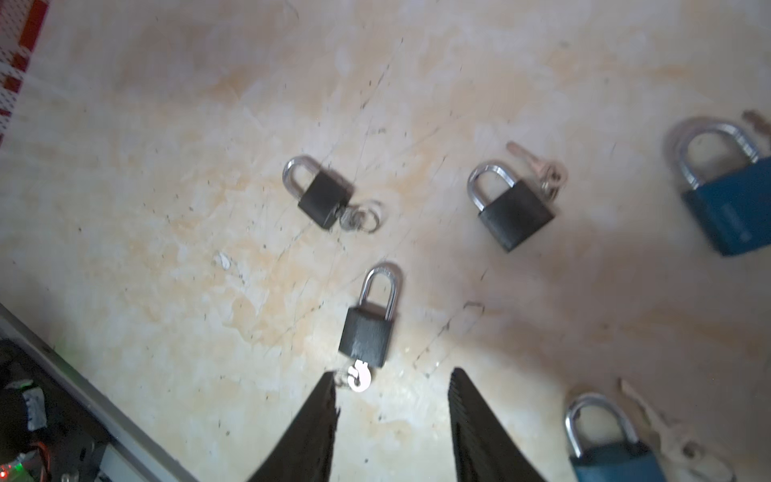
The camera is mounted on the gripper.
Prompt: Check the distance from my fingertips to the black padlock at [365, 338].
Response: That's about 8.3 cm.

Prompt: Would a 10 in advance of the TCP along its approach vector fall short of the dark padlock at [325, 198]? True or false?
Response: false

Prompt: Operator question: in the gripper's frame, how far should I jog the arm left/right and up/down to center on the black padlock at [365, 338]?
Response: You'd move 1.4 cm left and 4.7 cm down.

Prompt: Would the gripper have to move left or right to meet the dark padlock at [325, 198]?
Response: Left.

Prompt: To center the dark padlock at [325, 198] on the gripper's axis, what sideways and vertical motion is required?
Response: Move 4.4 cm left and 2.3 cm up.

